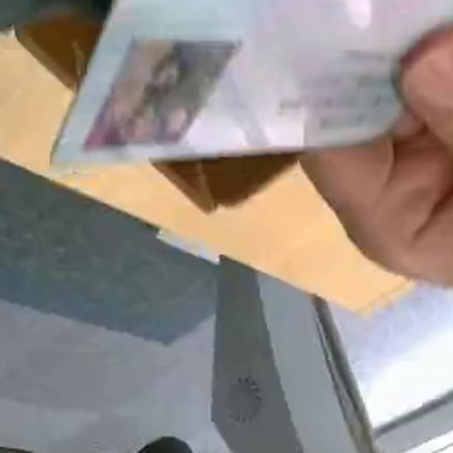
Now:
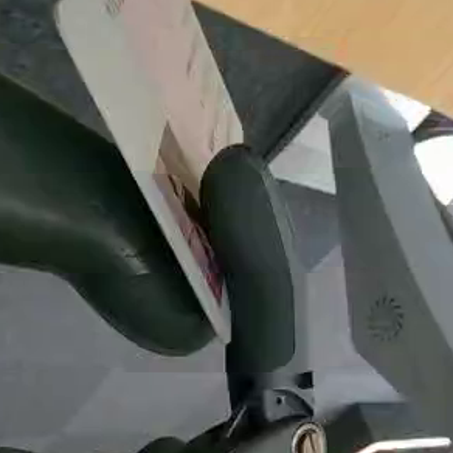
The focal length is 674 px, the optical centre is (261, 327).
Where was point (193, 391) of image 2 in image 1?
[59, 431]
